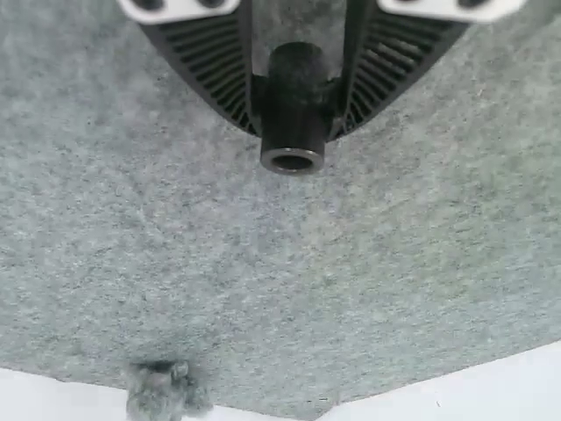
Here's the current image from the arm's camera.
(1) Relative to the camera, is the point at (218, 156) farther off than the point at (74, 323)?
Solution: No.
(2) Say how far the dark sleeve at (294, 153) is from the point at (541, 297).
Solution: About 28cm.
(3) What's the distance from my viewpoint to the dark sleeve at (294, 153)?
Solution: About 11cm.
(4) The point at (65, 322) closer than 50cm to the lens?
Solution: Yes.
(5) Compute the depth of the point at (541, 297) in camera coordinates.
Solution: About 30cm.
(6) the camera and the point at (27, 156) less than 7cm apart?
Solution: No.
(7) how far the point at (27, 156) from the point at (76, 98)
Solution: About 4cm.
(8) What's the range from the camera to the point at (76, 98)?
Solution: About 14cm.
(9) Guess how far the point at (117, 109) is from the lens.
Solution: About 14cm.
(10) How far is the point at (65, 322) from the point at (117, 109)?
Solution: About 20cm.
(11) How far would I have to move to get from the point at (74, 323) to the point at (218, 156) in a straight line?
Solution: About 20cm.
